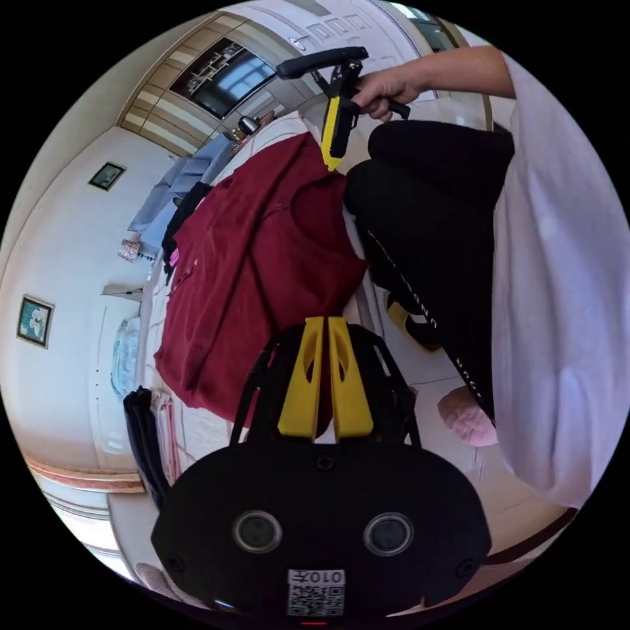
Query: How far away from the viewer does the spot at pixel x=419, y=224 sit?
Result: Approximately 19.6 cm.
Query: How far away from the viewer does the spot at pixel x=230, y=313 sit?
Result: Approximately 23.8 cm.
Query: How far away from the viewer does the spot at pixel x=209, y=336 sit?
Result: Approximately 24.0 cm.
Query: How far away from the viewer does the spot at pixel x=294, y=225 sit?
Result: Approximately 22.7 cm.
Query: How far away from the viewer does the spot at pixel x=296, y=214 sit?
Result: Approximately 23.8 cm.
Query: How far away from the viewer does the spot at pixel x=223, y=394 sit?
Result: Approximately 20.3 cm.
